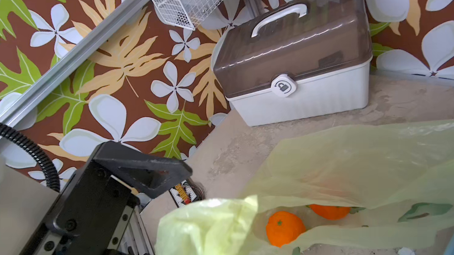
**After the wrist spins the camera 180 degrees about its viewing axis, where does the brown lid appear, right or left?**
Left.

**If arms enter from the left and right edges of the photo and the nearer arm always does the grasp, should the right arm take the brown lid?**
Yes.

